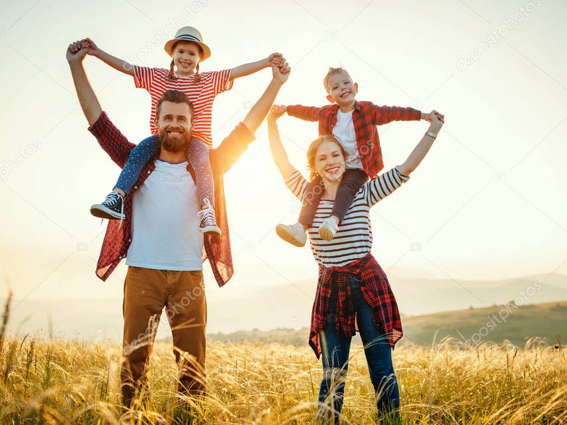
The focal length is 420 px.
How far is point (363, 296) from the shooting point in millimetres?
2978

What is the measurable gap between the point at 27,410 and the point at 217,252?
178 cm

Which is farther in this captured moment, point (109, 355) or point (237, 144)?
point (109, 355)

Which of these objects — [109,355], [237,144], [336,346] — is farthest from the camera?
[109,355]

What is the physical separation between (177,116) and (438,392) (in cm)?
323

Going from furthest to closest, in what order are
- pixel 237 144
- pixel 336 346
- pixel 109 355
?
pixel 109 355
pixel 237 144
pixel 336 346

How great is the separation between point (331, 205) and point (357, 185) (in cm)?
28

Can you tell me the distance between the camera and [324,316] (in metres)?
3.05

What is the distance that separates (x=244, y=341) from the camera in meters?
8.18

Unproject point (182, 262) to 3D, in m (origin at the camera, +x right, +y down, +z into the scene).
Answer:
(-0.73, 0.37, 3.11)

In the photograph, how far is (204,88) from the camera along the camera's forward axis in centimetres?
428

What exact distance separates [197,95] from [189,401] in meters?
2.89

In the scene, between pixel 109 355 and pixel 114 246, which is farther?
pixel 109 355

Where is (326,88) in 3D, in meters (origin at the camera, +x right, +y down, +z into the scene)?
(0.45, -1.29, 4.38)

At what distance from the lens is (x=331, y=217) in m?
3.09

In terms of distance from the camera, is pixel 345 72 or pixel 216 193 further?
pixel 345 72

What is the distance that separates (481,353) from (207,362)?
3.49 meters

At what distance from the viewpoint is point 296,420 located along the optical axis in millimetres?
2759

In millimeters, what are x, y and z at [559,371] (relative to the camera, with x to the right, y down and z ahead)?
(2602, 1503, 3904)

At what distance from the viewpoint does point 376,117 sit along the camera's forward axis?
4.01 m

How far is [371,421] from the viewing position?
2617 mm

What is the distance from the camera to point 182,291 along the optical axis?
306cm

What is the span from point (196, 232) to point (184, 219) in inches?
5.1
